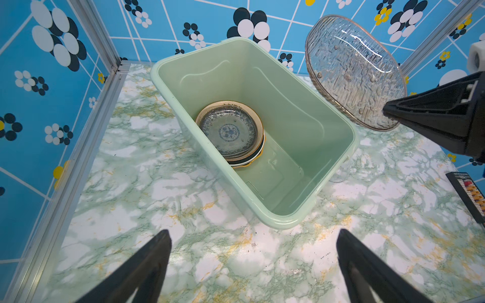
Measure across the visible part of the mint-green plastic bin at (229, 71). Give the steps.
Physical span ≈ 36.0 cm
Edges: (168, 57), (321, 188)
Span in pixels = √((321 − 168)² + (188 − 57)²) = 201 px
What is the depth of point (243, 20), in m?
0.56
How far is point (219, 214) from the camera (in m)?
0.39
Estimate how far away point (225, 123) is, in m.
0.46
